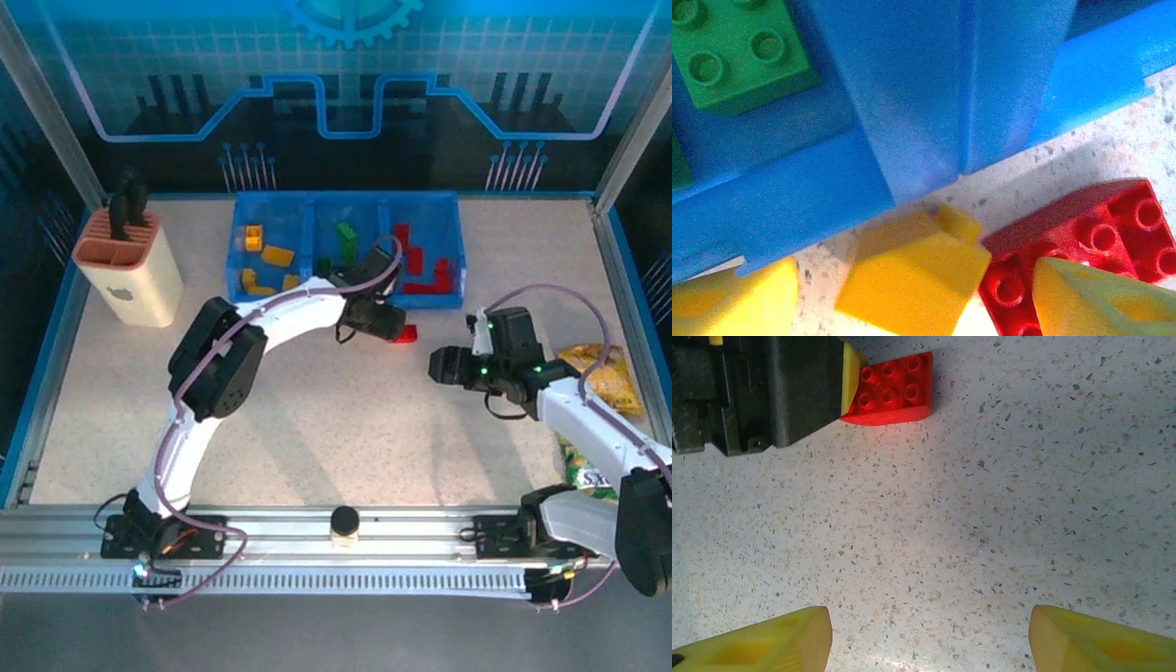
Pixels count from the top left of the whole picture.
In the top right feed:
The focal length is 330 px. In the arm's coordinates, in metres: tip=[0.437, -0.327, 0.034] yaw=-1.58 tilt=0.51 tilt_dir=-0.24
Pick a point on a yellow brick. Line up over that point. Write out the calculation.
Yellow brick: pixel (910, 284)
Going straight down, the gripper lands at: (914, 273)
Error right in the picture ≈ -0.002 m
Error up in the picture ≈ 0.002 m
Picture right, in the arm's axes = (cos(yaw), sin(yaw)) = (cos(-1.58), sin(-1.58)) = (-0.009, -1.000)
Picture up, in the arm's axes = (-sin(yaw), cos(yaw)) = (1.000, -0.009)
Move = error right * picture right + error up * picture up = -0.002 * (-0.009, -1.000) + 0.002 * (1.000, -0.009) = (0.002, 0.002) m
Goal = tip + move = (0.437, -0.327) + (0.002, 0.002) = (0.439, -0.325) m
Distance to move = sqrt(0.002^2 + 0.002^2) = 0.003 m
Lined up already (within 0.02 m)? 0.003 < 0.02, so yes
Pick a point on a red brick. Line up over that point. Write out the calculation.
Red brick: pixel (1093, 231)
Going straight down, the gripper lands at: (914, 273)
Error right in the picture ≈ 0.053 m
Error up in the picture ≈ 0.012 m
Picture right, in the arm's axes = (cos(yaw), sin(yaw)) = (cos(-1.58), sin(-1.58)) = (-0.009, -1.000)
Picture up, in the arm's axes = (-sin(yaw), cos(yaw)) = (1.000, -0.009)
Move = error right * picture right + error up * picture up = 0.053 * (-0.009, -1.000) + 0.012 * (1.000, -0.009) = (0.012, -0.053) m
Goal = tip + move = (0.437, -0.327) + (0.012, -0.053) = (0.449, -0.380) m
Distance to move = sqrt(0.012^2 + (-0.053)^2) = 0.054 m
Lined up already (within 0.02 m)? 0.054 >= 0.02, so no
